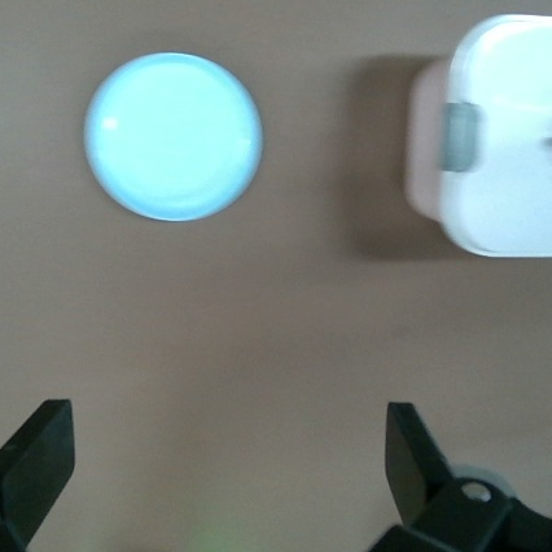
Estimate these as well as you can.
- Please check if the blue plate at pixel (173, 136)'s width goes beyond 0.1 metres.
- yes
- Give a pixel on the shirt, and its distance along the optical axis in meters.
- shirt not visible
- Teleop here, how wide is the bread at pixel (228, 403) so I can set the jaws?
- not in frame
